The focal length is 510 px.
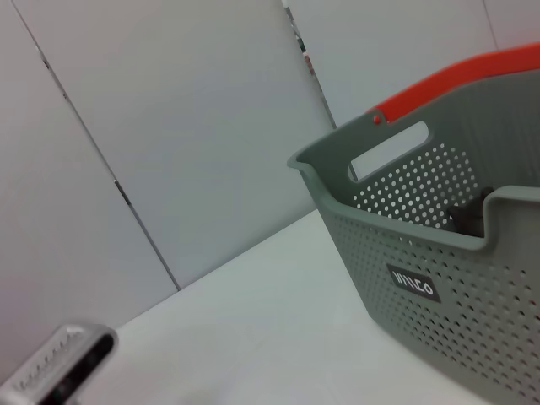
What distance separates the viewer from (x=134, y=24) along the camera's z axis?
0.799m

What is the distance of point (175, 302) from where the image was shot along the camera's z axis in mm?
830

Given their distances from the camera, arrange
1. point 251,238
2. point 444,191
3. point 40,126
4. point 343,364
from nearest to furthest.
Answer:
point 343,364 → point 444,191 → point 40,126 → point 251,238

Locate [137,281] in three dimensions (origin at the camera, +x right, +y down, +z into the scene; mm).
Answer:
(-229, 128, 850)

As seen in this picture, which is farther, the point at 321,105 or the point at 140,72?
the point at 321,105

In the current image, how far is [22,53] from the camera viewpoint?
0.753 metres

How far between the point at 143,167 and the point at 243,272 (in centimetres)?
23.6

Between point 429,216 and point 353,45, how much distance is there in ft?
1.061

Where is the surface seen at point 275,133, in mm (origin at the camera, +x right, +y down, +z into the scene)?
(0, -125, 905)

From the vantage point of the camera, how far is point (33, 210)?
783mm

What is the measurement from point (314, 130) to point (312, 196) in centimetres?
47.2

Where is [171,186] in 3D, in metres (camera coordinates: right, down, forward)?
(-0.173, -0.029, 0.852)

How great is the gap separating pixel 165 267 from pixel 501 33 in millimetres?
604

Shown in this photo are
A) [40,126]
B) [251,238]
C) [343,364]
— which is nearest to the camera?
[343,364]

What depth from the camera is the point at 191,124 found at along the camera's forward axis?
2.787ft

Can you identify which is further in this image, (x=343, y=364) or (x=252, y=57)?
(x=252, y=57)

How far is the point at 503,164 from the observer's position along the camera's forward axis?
58.2 cm

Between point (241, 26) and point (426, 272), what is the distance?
2.057 ft

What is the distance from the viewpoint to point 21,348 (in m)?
0.801

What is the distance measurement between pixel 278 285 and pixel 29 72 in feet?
1.579

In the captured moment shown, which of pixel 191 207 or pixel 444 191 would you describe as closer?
pixel 444 191

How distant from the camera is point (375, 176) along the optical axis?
1.852ft

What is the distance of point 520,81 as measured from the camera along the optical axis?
51.8cm
